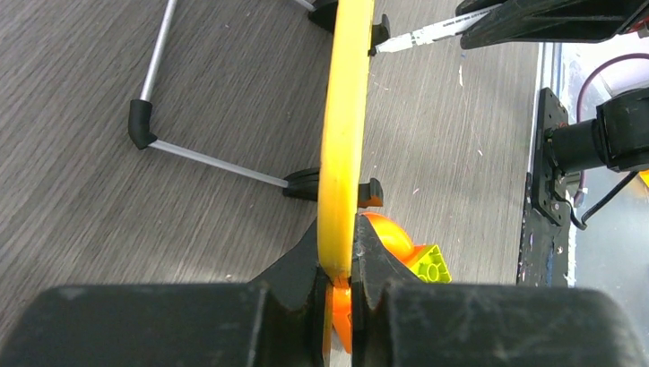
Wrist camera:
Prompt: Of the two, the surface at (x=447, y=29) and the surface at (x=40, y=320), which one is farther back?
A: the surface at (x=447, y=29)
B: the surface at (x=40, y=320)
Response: A

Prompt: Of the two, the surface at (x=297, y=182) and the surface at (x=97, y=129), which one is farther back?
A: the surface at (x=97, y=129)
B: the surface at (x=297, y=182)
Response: B

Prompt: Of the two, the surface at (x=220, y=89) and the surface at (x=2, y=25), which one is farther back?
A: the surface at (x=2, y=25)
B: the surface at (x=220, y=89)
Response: B

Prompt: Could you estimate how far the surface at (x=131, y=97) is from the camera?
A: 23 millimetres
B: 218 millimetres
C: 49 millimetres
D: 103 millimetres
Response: B

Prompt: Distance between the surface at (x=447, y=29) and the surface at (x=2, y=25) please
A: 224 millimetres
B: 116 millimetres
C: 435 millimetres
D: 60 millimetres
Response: A

